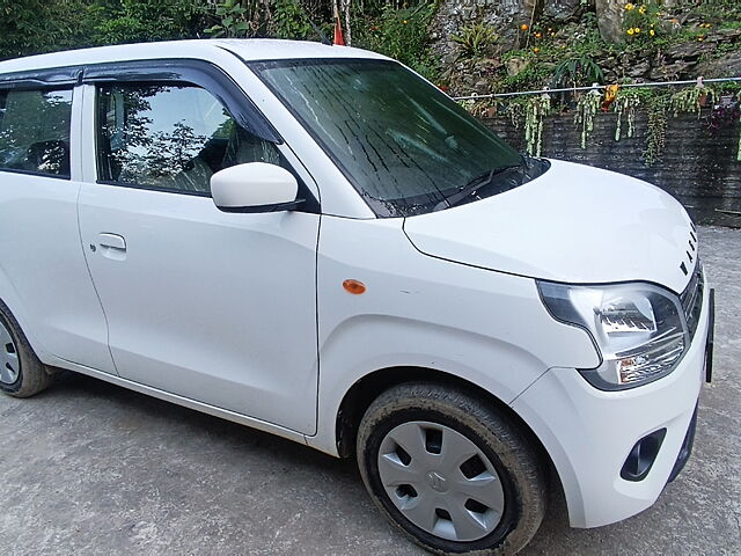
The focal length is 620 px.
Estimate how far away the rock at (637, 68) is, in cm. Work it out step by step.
Edge pixels: (626, 70), (651, 70)
True span ≈ 27.4 cm
Span in pixels = 651 − 626 = 25 px
Depth = focal length × true span ÷ span in pixels = 620 × 27.4 ÷ 25 = 679.5 cm
